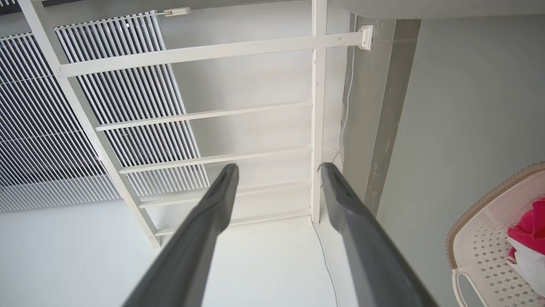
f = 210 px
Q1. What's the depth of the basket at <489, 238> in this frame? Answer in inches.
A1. Approximately 14.0 in.

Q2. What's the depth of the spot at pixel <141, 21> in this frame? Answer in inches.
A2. Approximately 26.7 in.

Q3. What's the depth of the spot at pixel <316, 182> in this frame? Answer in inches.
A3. Approximately 38.1 in.

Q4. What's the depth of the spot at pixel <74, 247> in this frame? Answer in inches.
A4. Approximately 43.5 in.

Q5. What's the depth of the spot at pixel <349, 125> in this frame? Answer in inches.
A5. Approximately 36.1 in.

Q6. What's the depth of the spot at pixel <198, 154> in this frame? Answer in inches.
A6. Approximately 37.0 in.

